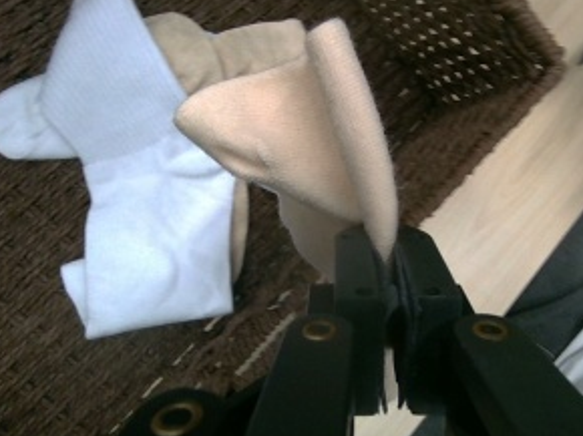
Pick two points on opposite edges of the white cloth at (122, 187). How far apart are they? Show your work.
Actual size ≈ 15.7 cm
Edges: (53, 54), (192, 319)
Size in pixels = sqrt((192 - 53)^2 + (319 - 54)^2) = 299 px
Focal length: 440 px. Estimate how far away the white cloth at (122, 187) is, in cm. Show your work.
Distance from the camera = focal length * actual size / size in pixels = 440 * 15.7 / 299 = 23.1 cm
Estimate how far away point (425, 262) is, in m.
0.091
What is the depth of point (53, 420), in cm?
25.0
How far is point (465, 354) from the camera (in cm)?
6.7
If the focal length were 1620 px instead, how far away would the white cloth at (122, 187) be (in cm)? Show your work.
Distance from the camera = focal length * actual size / size in pixels = 1620 * 15.7 / 299 = 85.1 cm
